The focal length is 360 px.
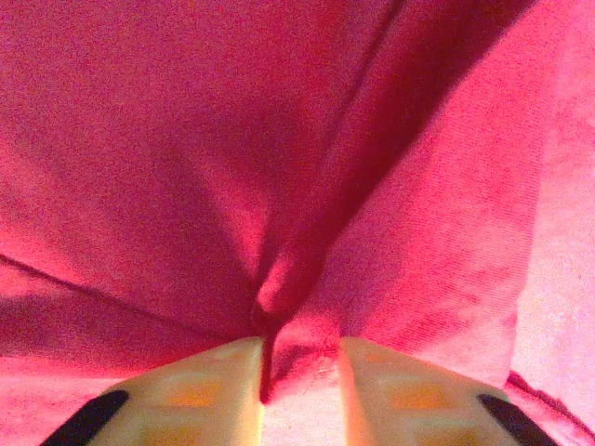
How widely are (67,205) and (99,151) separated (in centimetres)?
1.4

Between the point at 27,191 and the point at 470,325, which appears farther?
the point at 470,325

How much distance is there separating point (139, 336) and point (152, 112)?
2.07 inches

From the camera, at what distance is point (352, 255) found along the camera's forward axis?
3.47 inches

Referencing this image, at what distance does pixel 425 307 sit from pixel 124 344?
0.253 feet

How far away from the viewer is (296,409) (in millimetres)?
106

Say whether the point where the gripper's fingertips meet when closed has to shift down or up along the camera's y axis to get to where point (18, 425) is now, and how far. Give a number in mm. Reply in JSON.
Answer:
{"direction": "down", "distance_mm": 19}

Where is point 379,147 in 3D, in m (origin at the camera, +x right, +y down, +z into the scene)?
(0.018, -0.017, 0.080)

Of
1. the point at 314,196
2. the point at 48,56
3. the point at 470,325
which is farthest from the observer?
the point at 470,325

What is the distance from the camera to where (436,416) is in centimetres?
5.7

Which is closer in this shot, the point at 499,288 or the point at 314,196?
the point at 314,196

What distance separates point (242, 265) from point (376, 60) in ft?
0.172

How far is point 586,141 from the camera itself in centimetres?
9.4

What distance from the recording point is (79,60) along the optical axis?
6.3 centimetres

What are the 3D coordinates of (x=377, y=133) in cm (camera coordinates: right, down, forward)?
(1.8, -1.9, 7.9)

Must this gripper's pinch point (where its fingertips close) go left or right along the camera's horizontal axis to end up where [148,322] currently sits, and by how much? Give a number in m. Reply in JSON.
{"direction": "left", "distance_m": 0.037}

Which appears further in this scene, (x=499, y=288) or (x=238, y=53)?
(x=499, y=288)

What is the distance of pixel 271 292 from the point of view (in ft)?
0.290

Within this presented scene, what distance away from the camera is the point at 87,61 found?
0.207 ft

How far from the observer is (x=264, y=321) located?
0.091m

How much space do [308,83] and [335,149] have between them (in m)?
0.015

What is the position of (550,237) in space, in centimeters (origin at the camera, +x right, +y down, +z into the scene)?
(7.6, 0.4, 10.8)

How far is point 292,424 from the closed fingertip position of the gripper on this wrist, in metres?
0.032

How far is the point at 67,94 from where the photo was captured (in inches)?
2.54

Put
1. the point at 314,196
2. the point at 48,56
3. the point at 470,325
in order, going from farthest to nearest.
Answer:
the point at 470,325 > the point at 314,196 > the point at 48,56

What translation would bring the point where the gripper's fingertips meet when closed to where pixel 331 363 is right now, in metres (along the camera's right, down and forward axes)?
(0.008, 0.004, 0.005)
